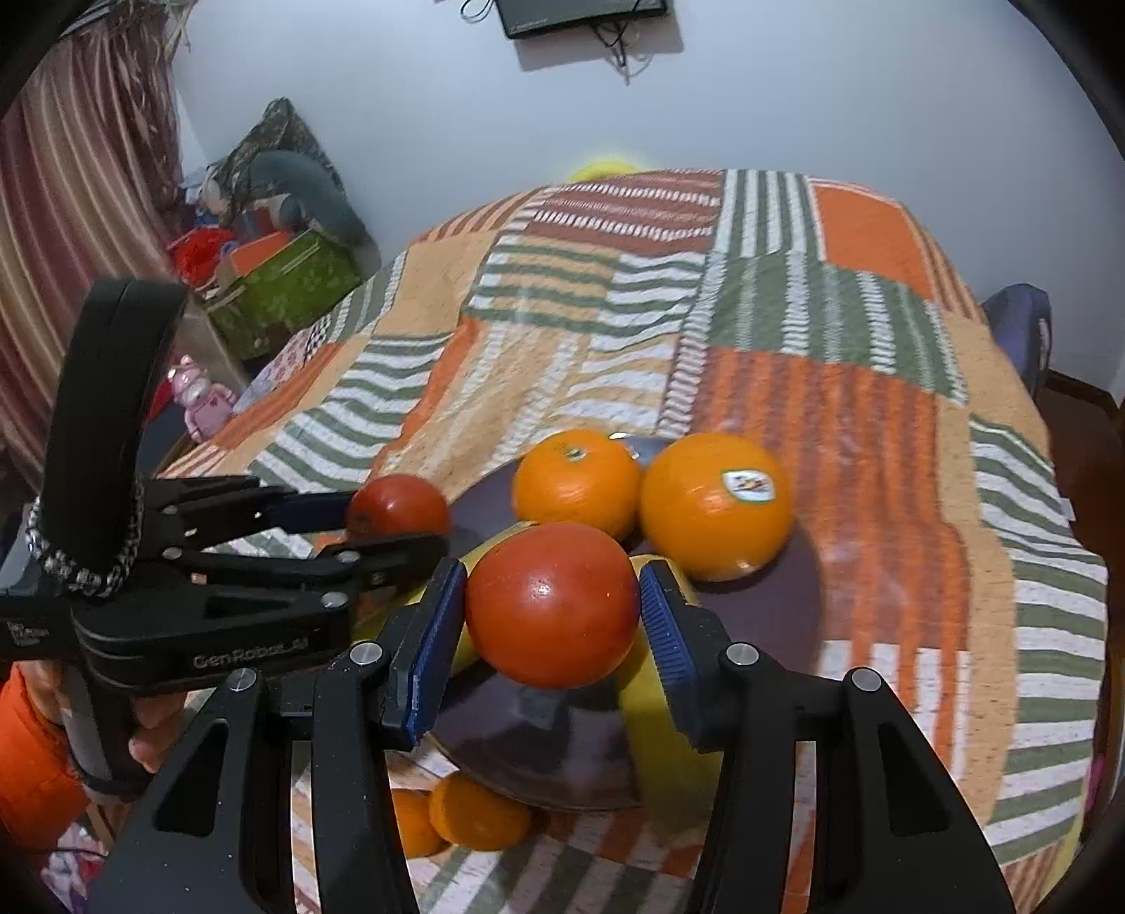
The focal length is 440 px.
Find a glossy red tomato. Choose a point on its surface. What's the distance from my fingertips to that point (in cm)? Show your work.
Where the fingertips would meet: pixel (552, 585), depth ≈ 12.9 cm
Glossy red tomato: pixel (553, 601), depth ≈ 9.4 cm
Ahead = object depth − fingertip depth = 9.4 − 12.9 = -3.5 cm
Right of the fingertips ≈ 0.0 cm
Down from the fingertips ≈ -0.6 cm
Straight-line distance = √(ahead² + right² + down²) = √((-3.5)² + 0.0² + (-0.6)²) = 3.6 cm
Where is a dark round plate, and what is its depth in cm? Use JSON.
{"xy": [553, 750], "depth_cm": 13.8}
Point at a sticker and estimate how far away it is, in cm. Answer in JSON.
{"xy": [744, 484], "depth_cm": 15.2}
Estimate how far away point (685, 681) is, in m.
0.071
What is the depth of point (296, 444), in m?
0.329
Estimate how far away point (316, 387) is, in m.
0.384
